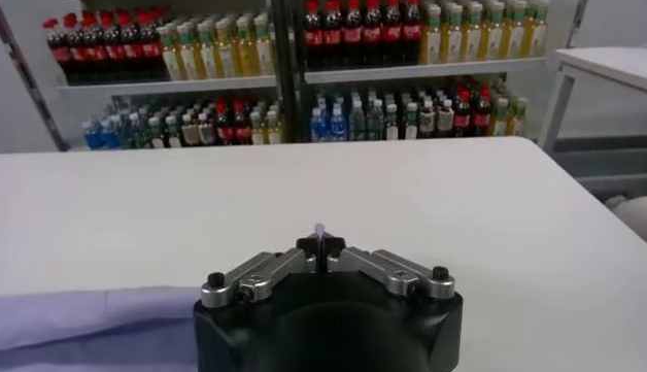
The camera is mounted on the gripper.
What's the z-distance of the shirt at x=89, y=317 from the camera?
about 28.9 centimeters
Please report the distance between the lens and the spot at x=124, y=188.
about 48.0 centimeters
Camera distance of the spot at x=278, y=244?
about 35.8 centimeters
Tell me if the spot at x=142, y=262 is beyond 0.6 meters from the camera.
no
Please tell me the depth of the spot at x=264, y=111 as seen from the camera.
about 143.2 centimeters
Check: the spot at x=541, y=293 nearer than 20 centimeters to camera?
no
